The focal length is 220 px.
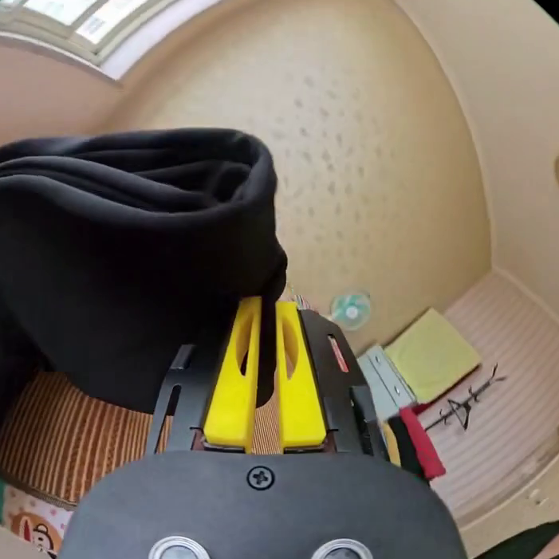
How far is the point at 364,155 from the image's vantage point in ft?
4.924

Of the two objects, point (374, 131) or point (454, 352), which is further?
point (454, 352)

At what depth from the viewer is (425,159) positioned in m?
1.580

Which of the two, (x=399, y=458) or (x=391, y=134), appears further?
(x=391, y=134)

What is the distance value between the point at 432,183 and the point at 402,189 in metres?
0.383

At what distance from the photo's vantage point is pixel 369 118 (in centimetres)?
135.4

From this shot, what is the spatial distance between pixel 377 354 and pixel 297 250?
65.54 inches

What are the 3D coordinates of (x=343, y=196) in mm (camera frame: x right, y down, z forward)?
(490, -643, 1648)

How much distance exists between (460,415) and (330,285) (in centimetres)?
215.1

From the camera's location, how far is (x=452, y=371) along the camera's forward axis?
1914 millimetres

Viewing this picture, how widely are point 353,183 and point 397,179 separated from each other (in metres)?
0.422

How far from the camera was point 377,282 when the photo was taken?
6.974 ft

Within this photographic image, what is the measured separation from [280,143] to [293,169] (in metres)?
0.207

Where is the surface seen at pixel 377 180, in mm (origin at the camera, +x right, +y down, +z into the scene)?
(778, -798, 1621)

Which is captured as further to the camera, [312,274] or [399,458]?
[312,274]

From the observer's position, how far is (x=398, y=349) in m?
2.473

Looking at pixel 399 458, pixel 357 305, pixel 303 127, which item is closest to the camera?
pixel 399 458

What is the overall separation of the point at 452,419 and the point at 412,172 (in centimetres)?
259.4

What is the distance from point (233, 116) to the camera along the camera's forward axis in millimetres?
1230

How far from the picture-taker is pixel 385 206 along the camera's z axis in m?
1.749

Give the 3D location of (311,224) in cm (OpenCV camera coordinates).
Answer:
(24.7, -42.7, 171.6)

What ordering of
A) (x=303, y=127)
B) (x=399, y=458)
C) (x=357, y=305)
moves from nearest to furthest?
(x=399, y=458) → (x=303, y=127) → (x=357, y=305)

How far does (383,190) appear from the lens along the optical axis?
65.95 inches
